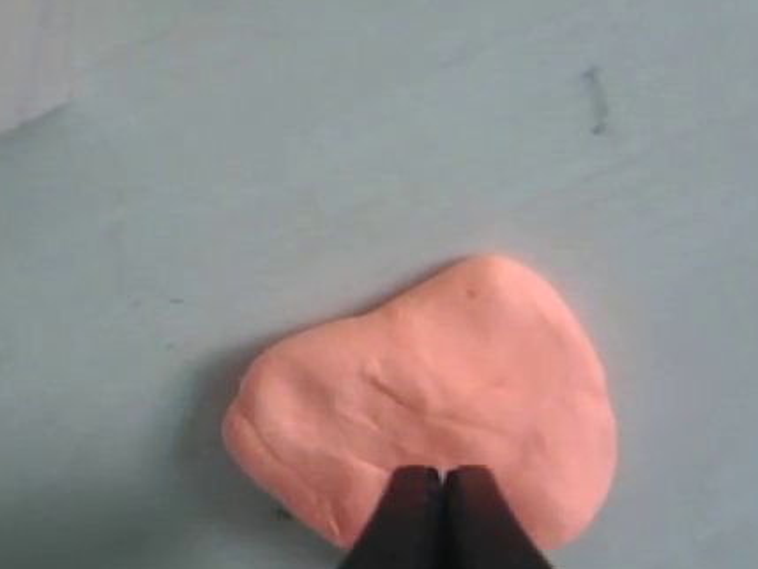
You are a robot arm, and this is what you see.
**Question:** Estimate the sideways and vertical offset of the clay located at column 476, row 368 from the gripper's line of sight. A rough figure will do. Don't use digits.
**Answer:** Right by five millimetres; up by twelve millimetres

**Question:** What is the forward (approach-axis) distance from the jaw tips to the clay located at column 476, row 368? A rough figure will do. Don't use digits.
**Answer:** Twenty-six millimetres

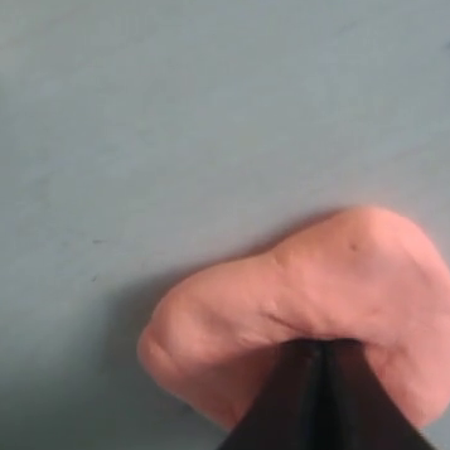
**Question:** Estimate the sideways and vertical offset of the clay located at column 361, row 275 from the gripper's line of sight. A rough figure will do. Don't use digits.
**Answer:** Right by seven millimetres; up by twenty-three millimetres

